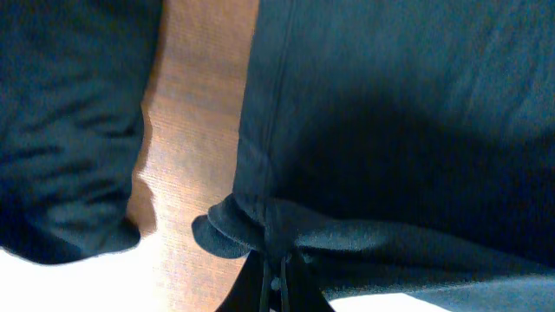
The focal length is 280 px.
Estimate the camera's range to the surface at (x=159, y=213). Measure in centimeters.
21.2cm
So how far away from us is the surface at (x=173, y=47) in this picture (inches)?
7.4in
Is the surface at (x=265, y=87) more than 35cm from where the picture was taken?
No
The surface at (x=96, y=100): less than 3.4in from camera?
No
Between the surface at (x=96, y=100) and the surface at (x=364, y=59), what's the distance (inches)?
7.1in
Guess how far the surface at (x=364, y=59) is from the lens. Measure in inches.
7.3in
